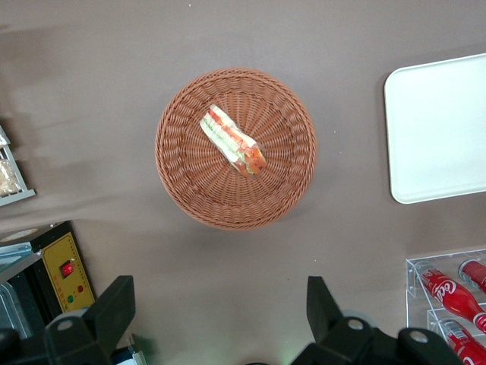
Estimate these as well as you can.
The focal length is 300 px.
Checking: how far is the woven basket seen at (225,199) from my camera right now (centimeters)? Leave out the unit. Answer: 59
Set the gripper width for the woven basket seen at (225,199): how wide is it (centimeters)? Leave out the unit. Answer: 29
